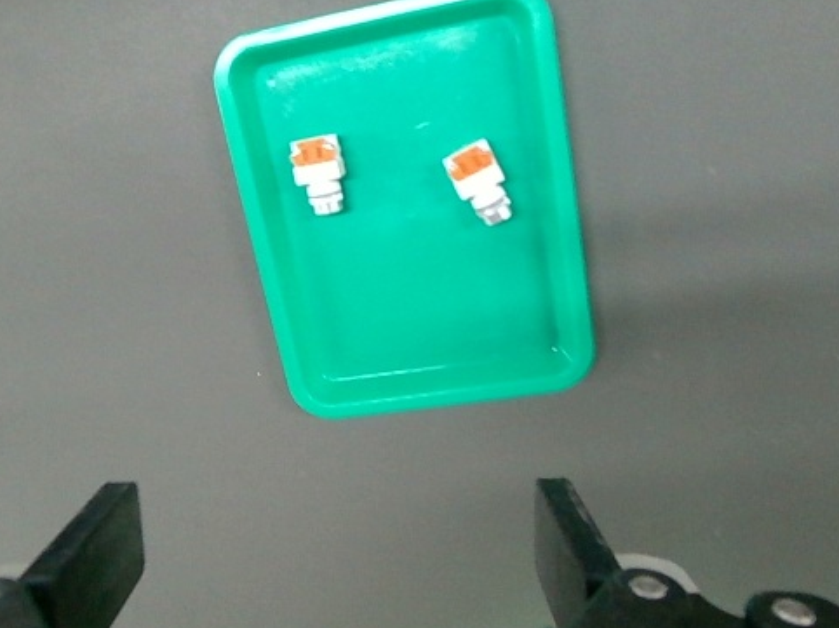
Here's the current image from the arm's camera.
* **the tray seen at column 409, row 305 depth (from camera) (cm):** 59.3
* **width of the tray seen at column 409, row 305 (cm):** 26.2
